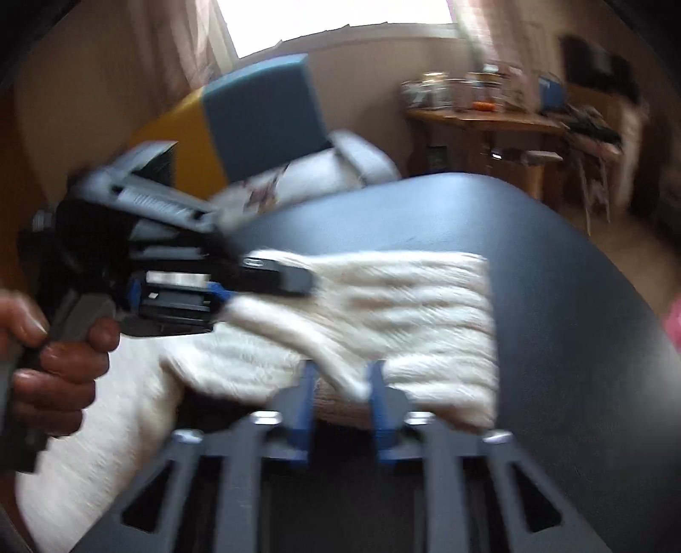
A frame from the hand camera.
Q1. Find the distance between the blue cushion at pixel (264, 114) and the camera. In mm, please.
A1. 716

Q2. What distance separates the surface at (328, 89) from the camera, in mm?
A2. 881

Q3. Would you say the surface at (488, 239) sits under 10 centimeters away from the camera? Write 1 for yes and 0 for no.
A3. 0

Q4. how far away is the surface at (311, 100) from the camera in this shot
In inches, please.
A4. 28.0

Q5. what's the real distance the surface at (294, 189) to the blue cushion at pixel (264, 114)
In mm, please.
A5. 361

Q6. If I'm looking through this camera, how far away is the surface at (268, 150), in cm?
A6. 77.8

